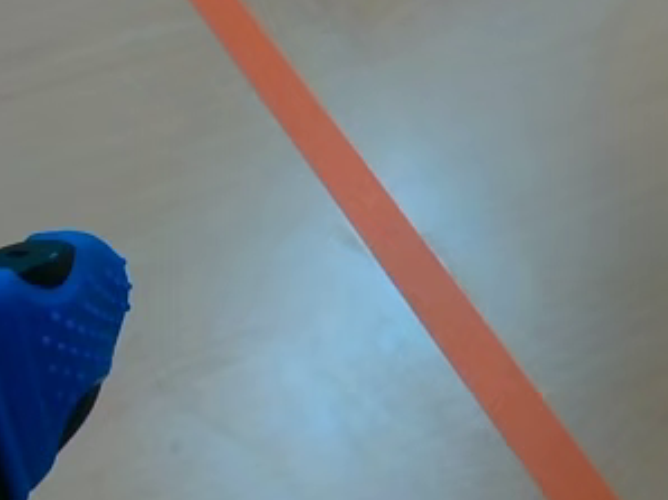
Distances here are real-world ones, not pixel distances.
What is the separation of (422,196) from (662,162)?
0.331ft

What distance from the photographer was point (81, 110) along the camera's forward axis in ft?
1.122

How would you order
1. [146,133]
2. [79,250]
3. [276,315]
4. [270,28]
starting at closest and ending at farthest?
[79,250]
[276,315]
[146,133]
[270,28]

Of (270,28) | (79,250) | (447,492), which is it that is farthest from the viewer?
(270,28)

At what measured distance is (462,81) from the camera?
1.197 ft

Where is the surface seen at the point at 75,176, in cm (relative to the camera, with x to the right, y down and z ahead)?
(-9.2, -2.7, 32.5)

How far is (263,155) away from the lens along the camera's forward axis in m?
0.335

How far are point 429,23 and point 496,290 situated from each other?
13.9 cm

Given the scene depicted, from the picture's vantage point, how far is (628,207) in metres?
0.329

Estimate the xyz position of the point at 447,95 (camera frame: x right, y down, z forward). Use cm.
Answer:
(4.7, -6.4, 36.0)

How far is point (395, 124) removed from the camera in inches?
13.73

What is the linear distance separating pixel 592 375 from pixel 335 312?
8.8 centimetres

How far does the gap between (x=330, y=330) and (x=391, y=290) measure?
2.7 centimetres

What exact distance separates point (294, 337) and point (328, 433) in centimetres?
3.5

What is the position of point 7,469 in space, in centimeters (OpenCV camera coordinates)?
(-3.4, 2.3, 9.4)

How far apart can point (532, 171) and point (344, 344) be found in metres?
0.106

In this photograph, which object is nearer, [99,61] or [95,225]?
[95,225]

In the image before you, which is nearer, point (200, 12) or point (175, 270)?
point (175, 270)

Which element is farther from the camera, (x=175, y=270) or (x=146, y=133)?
(x=146, y=133)

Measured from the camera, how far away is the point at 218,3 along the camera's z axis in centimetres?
38.3

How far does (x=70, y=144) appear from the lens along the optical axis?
1.091 ft

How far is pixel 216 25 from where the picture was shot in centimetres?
37.5

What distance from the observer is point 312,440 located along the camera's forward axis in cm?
27.3
